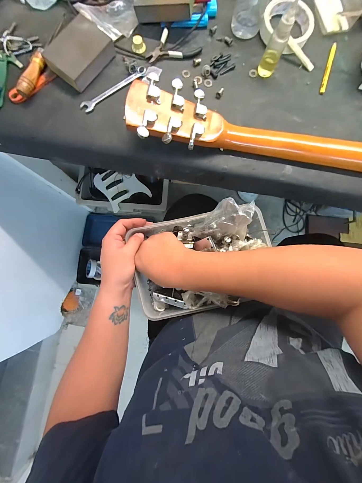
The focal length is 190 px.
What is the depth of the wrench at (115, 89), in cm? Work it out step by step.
Edge pixels: (81, 109), (146, 69)
Physical size across the view ≈ 13.6 cm
Size in pixels = sqrt((146 - 81)^2 + (109 - 69)^2) = 76 px
Distance = focal length * physical size / size in pixels = 190 * 13.6 / 76 = 34.0 cm
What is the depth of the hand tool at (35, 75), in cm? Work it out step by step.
Edge pixels: (8, 96), (46, 64)
Physical size across the view ≈ 8.5 cm
Size in pixels = sqrt((46 - 8)^2 + (96 - 64)^2) = 50 px
Distance = focal length * physical size / size in pixels = 190 * 8.5 / 50 = 32.3 cm
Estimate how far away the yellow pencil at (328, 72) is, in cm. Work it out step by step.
Edge pixels: (335, 42), (321, 95)
Physical size across the view ≈ 10.1 cm
Size in pixels = sqrt((335 - 321)^2 + (95 - 42)^2) = 55 px
Distance = focal length * physical size / size in pixels = 190 * 10.1 / 55 = 34.9 cm
